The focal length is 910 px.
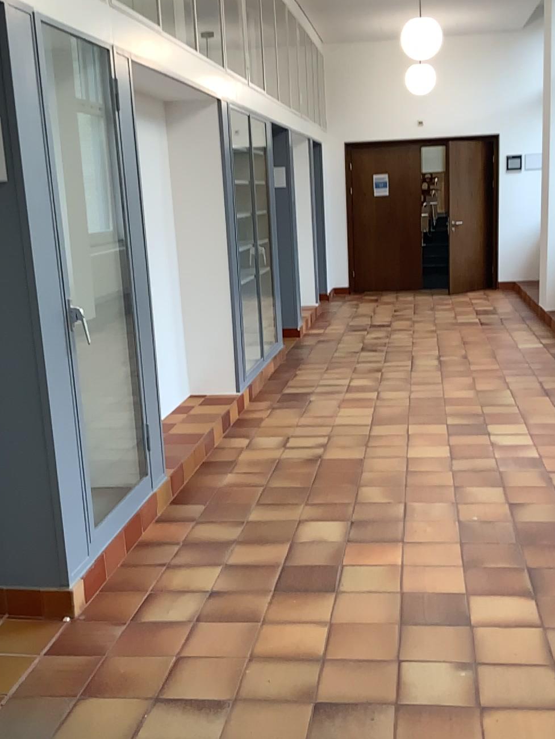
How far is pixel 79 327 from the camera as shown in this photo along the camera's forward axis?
158 inches

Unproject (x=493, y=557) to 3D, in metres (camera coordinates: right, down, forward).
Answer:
(0.89, 0.78, 3.68)

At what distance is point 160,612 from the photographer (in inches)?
133

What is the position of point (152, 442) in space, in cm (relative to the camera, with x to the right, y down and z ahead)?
(-62, 37, 453)

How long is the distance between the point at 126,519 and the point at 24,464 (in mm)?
894

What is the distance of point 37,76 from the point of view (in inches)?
133

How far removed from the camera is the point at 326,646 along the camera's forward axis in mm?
3040

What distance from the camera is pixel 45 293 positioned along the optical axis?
10.6 feet

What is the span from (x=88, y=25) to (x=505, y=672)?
2.91 meters

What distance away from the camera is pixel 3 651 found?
313 cm

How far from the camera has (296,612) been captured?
3.30 m

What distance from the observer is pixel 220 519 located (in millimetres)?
4310

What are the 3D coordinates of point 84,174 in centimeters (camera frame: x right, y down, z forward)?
(-90, -91, 427)

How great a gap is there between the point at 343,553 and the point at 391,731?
1.32 meters

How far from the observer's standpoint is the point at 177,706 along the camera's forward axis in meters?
2.73
